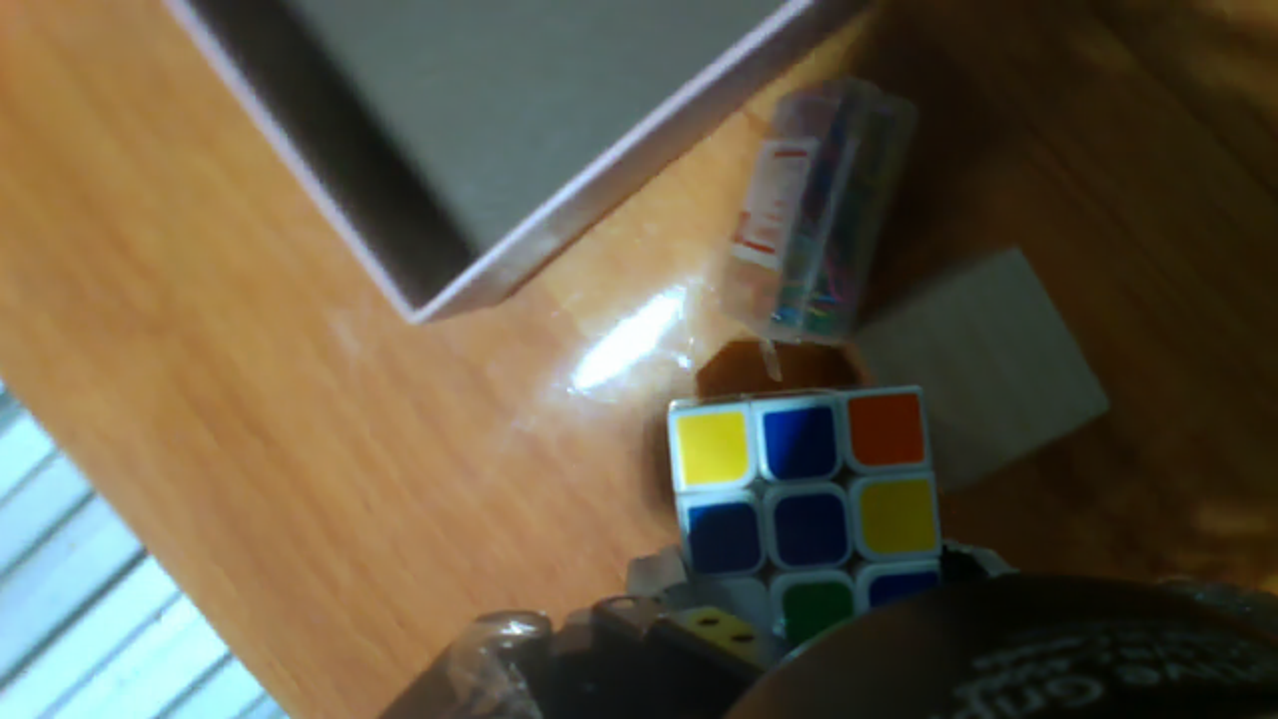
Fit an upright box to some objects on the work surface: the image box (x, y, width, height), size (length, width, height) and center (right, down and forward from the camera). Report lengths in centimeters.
- clear plastic box: [721, 78, 196, 266]; [6.7, 3.6, 5.3]; [4.8, -4.0, 25.7] cm

